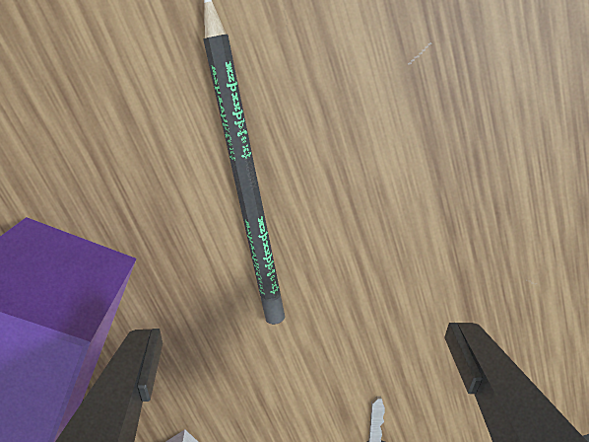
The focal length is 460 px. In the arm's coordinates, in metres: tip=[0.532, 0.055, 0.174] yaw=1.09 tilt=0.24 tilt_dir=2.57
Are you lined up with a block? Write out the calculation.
Block: pixel (30, 341)
Where the gripper would land: (284, 225)
Offset right in the picture ~ -0.084 m
Offset up in the picture ~ -0.011 m
Picture right, in the arm's axes = (cos(yaw), sin(yaw)) = (cos(1.09), sin(1.09)) = (0.462, 0.887)
Picture up, in the arm's axes = (-sin(yaw), cos(yaw)) = (-0.887, 0.462)
Move = offset right * picture right + offset up * picture up = -0.084 * (0.462, 0.887) + (-0.011) * (-0.887, 0.462) = (-0.029, -0.080) m
Goal = tip + move = (0.532, 0.055) + (-0.029, -0.080) = (0.503, -0.025) m
Distance to move = sqrt((-0.029)**2 + (-0.080)**2) = 0.085 m
Lined up (within 0.02 m)? 0.085 >= 0.02, so no
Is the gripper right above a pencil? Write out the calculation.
Pencil: pixel (241, 162)
Where the gripper would land: (284, 225)
Offset right in the picture ~ -0.018 m
Offset up in the picture ~ 0.031 m
Picture right, in the arm's axes = (cos(yaw), sin(yaw)) = (cos(1.09), sin(1.09)) = (0.462, 0.887)
Picture up, in the arm's axes = (-sin(yaw), cos(yaw)) = (-0.887, 0.462)
Move = offset right * picture right + offset up * picture up = -0.018 * (0.462, 0.887) + 0.031 * (-0.887, 0.462) = (-0.036, -0.002) m
Goal = tip + move = (0.532, 0.055) + (-0.036, -0.002) = (0.496, 0.053) m
Distance to move = sqrt((-0.036)**2 + (-0.002)**2) = 0.036 m
Lined up (within 0.02 m)? 0.036 >= 0.02, so no
